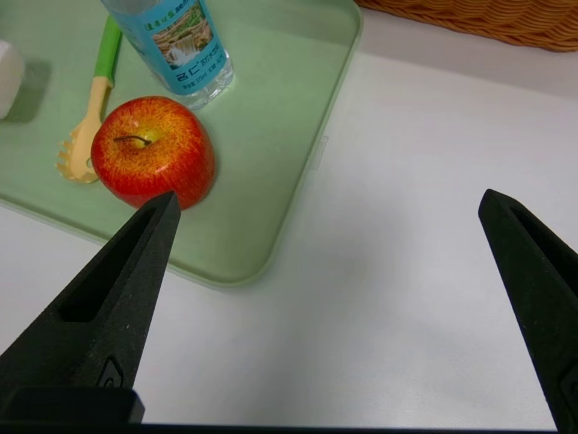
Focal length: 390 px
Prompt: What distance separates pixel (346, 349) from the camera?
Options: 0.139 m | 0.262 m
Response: 0.262 m

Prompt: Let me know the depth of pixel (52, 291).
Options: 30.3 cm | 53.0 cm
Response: 30.3 cm

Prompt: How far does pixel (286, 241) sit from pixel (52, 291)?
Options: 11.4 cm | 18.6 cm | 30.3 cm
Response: 18.6 cm

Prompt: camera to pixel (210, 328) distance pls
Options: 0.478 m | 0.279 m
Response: 0.279 m

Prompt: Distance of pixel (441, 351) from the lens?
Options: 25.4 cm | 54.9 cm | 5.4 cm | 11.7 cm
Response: 25.4 cm

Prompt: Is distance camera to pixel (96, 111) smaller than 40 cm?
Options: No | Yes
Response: Yes

